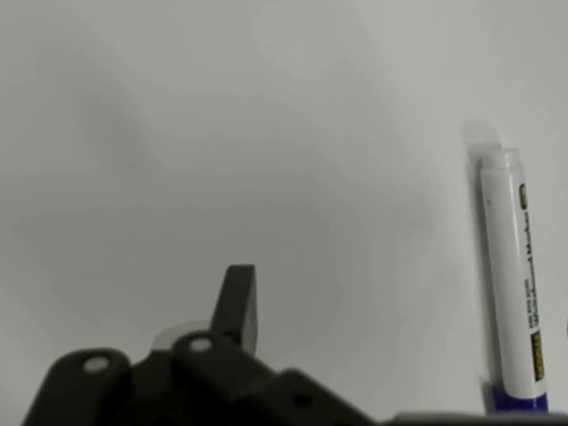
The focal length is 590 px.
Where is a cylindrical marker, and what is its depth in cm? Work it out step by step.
Position in the image: (520, 394)
Opposite edges: (492, 283), (534, 279)
Size in the image = sqrt((534 - 492)^2 + (283 - 279)^2) = 42 px
Physical size: about 1.6 cm
Distance from the camera = focal length * physical size / size in the image = 590 * 1.6 / 42 = 22.5 cm
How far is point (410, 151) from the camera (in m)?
0.219
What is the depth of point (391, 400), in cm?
23.8
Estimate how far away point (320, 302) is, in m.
0.226
